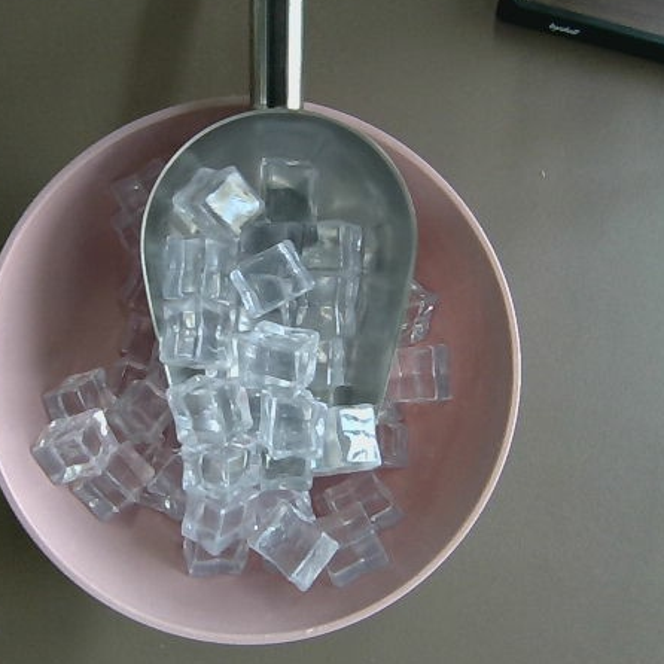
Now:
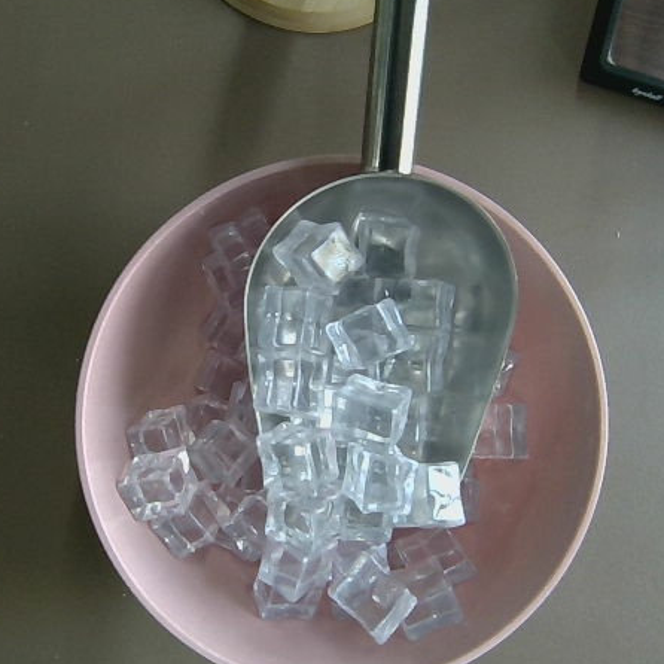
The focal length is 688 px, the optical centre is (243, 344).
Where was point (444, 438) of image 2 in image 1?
[358, 382]
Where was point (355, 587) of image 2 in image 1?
[277, 536]
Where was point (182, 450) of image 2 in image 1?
[97, 411]
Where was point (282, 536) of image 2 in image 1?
[200, 490]
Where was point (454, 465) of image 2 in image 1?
[369, 407]
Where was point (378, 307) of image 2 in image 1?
[280, 250]
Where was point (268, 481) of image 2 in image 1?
[182, 435]
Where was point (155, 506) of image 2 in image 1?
[74, 470]
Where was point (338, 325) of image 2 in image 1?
[238, 270]
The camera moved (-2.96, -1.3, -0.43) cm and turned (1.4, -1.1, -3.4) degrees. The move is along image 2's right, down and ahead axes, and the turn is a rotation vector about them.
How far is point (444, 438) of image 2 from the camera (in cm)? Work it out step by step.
In image 1: (358, 382)
Lens distortion: small
Without the rotation = (358, 382) rotated by (-1.4, 1.1, 3.4) degrees = (369, 406)
Shift in x = 369 - 444 = -75 px
Pixels from centre = 369 - 243 = 126 px
Depth = (focal length * move right - pixels from centre * move ahead) / shift = (688 * (-2.96) - 126 * (-0.43)) / (-75) = (-2036.48 - (-54.18)) / (-75) = -1982.3 / (-75) = 26.4 cm
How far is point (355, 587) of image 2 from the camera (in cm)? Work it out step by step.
In image 1: (277, 536)
Lens distortion: small
Without the rotation = (277, 536) rotated by (-1.4, 1.1, 3.4) degrees = (278, 557)
Shift in x = 278 - 355 = -77 px
Pixels from centre = 278 - 243 = 35 px
Depth = (focal length * move right - pixels from centre * move ahead) / shift = (688 * (-2.96) - 35 * (-0.43)) / (-77) = (-2036.48 - (-15.05)) / (-77) = -2021.43 / (-77) = 26.3 cm
